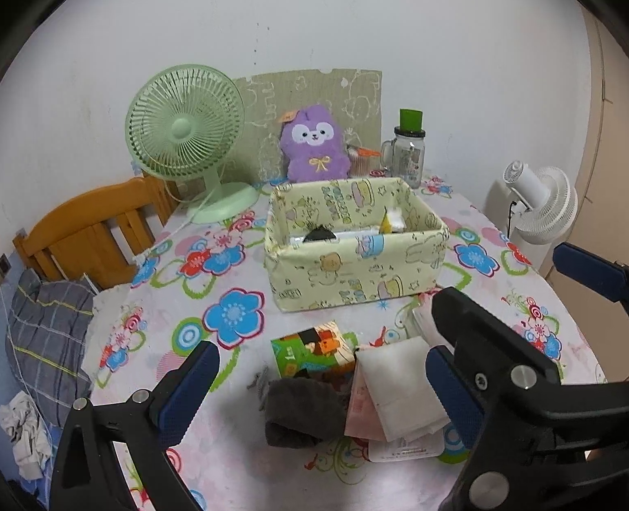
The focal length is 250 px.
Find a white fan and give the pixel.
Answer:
(539,207)

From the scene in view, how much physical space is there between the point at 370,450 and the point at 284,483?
0.082 metres

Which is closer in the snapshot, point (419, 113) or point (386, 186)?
point (386, 186)

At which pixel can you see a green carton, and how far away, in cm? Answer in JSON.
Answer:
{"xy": [314, 350], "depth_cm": 22.8}

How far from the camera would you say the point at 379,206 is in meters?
0.380

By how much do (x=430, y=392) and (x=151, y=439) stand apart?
20.0cm

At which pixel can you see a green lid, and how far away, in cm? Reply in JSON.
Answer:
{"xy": [410, 120], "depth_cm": 46.5}

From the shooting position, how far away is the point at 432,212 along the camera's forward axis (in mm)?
275

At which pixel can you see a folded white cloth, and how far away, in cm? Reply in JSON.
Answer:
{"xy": [404, 387], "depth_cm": 17.8}

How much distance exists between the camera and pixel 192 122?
0.333 metres

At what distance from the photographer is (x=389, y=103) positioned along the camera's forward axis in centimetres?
55.1

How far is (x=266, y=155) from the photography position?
60.8 cm

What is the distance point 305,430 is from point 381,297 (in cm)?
18.2

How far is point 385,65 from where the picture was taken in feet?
1.584

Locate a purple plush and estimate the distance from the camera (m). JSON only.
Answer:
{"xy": [314, 144], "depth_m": 0.502}

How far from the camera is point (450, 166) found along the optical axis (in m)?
0.673

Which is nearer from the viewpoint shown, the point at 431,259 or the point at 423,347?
the point at 423,347

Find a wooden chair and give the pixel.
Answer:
[94,232]

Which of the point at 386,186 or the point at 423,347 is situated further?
the point at 386,186

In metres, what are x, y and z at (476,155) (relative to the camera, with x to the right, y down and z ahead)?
(0.523, -0.336, 0.651)

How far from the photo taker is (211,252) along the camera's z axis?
415 millimetres

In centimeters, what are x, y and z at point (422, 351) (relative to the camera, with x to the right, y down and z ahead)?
(10.1, 8.8, 20.6)

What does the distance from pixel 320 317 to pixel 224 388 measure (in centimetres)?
13.8
